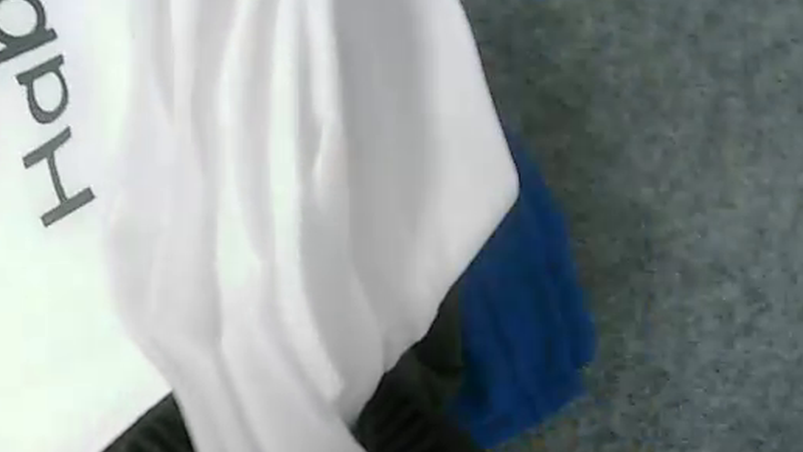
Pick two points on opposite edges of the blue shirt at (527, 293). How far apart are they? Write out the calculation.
Real size: about 7.9 cm
Endpoints: (522, 431), (533, 164)
Size in pixels = sqrt((533 - 522)^2 + (431 - 164)^2) = 267 px
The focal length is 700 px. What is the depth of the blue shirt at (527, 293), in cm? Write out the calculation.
Depth = focal length * real size / size in pixels = 700 * 7.9 / 267 = 20.7 cm
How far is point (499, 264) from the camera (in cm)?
19.0
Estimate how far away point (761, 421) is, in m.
0.235
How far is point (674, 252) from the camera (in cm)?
22.6
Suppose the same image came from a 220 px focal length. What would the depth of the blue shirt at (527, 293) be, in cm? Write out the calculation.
Depth = focal length * real size / size in pixels = 220 * 7.9 / 267 = 6.5 cm
